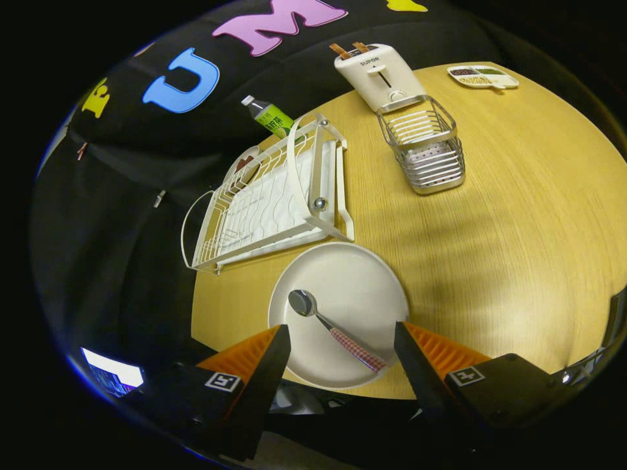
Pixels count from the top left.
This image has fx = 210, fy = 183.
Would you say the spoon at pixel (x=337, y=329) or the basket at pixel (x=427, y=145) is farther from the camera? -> That would be the spoon.
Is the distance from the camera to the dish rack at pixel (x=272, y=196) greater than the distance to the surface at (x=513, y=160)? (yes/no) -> yes
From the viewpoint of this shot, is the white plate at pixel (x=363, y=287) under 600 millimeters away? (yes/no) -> yes
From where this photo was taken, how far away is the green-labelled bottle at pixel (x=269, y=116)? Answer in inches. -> 16.6 inches, roughly.
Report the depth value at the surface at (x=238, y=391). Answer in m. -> 0.059 meters or so.
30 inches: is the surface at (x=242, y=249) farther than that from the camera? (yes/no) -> no
